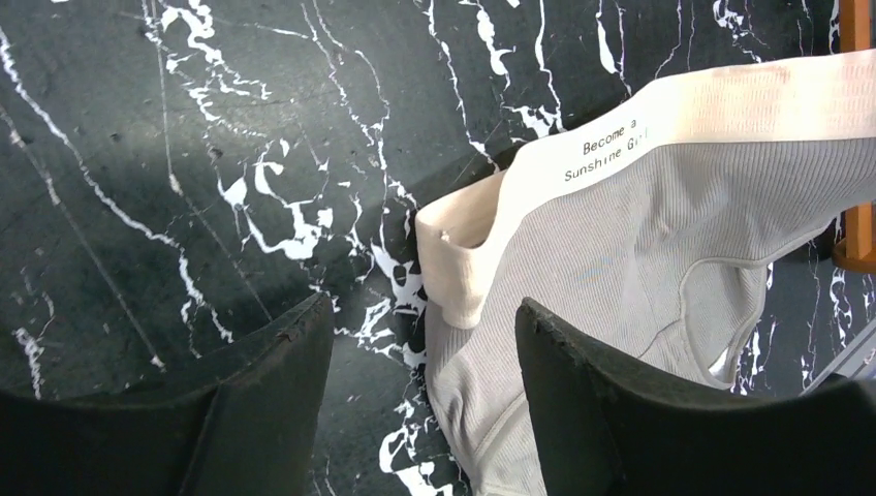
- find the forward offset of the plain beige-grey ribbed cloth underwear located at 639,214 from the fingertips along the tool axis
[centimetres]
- About 9.6 cm
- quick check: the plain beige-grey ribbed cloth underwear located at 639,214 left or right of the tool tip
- Right
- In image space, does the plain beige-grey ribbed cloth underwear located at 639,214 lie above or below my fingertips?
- Above
